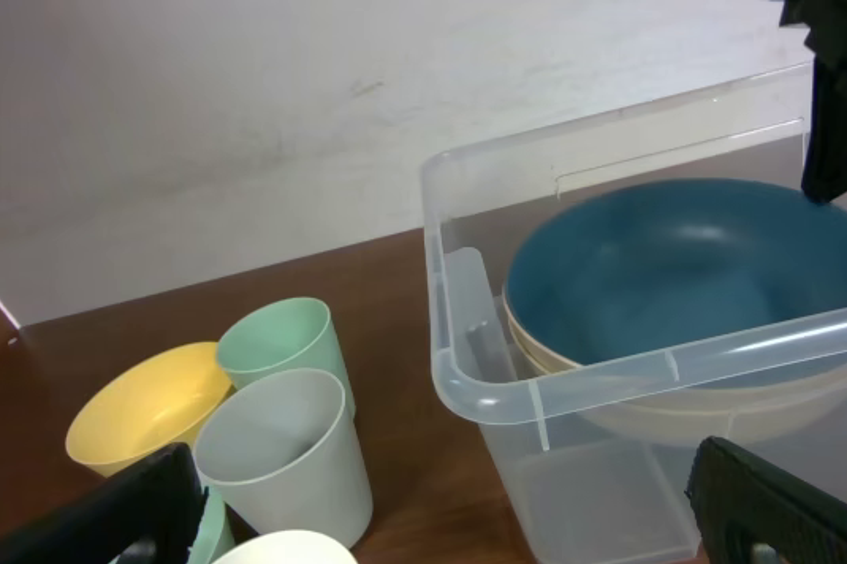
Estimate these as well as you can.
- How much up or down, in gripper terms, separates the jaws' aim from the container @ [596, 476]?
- 3.2 inches down.
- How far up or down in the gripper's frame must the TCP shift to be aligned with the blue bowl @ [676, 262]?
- 2.9 inches down.
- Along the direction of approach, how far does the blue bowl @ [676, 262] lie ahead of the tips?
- 10.6 inches.
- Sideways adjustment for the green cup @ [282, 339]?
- 4.7 inches left.
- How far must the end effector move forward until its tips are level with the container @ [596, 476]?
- 3.0 inches.
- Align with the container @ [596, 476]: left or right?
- Right.
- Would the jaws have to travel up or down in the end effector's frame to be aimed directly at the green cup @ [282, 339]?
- Down.
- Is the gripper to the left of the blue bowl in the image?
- Yes.
